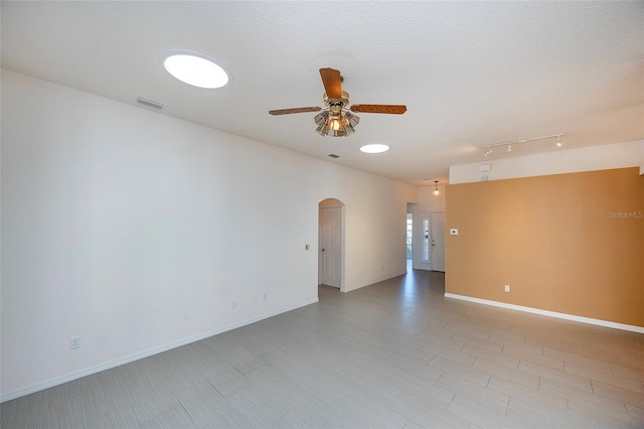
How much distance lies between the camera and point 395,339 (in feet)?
12.0

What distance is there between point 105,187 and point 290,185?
2732 mm

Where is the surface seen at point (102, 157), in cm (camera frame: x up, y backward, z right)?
(64, -284, -248)

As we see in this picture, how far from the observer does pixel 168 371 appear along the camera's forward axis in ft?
9.29

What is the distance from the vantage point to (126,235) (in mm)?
2982

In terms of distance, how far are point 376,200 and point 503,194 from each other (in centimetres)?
296

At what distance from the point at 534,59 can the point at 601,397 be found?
3.21m

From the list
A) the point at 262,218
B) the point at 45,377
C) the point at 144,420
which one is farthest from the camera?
the point at 262,218

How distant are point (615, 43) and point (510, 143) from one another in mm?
2570

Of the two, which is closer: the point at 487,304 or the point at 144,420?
the point at 144,420

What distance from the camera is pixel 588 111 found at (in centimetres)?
305

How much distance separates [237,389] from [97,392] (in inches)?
53.3

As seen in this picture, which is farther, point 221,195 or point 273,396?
point 221,195

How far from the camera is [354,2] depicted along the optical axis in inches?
61.6

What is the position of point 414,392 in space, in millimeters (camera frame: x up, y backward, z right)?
(-1770, -2514, 917)

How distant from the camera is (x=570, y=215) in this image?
4.53 meters

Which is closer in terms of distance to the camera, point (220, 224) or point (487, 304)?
point (220, 224)

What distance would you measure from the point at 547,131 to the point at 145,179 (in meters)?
5.63

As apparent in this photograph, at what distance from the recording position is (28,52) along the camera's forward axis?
6.95 feet

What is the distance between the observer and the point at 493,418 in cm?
216

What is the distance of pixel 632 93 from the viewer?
262 cm

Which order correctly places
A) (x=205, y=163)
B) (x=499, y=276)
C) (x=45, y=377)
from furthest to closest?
(x=499, y=276), (x=205, y=163), (x=45, y=377)

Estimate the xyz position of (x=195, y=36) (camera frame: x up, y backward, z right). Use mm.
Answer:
(1323, -1880, -941)
